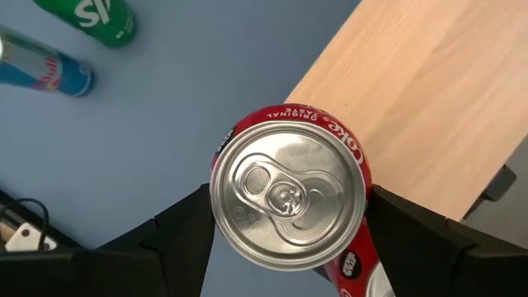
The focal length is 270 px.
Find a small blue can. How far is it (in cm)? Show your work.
Location: (37, 68)
Edges: (32, 88), (50, 47)
Size in pixels = √((50 - 32)² + (88 - 47)²) = 45 px
Real size ≈ 5.0 cm
Distance = focal length · real size / size in pixels = 270 · 5.0 / 45 = 30.0 cm
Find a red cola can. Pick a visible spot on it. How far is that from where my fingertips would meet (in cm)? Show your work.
Where the fingertips would meet: pixel (291, 197), depth ≈ 11.0 cm
Red cola can: pixel (292, 181), depth ≈ 10.1 cm
Forward = object depth - fingertip depth = 10.1 - 11.0 = -0.9 cm
Right of the fingertips ≈ 0.0 cm
Down from the fingertips ≈ -0.8 cm
Distance = √(forward² + right² + down²) = √((-0.9)² + 0.0² + (-0.8)²) = 1.2 cm
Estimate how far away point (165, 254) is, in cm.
6.1
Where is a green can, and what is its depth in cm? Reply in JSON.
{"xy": [103, 17], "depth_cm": 29.4}
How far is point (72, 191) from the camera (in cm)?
35.4
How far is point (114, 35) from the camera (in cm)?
32.0
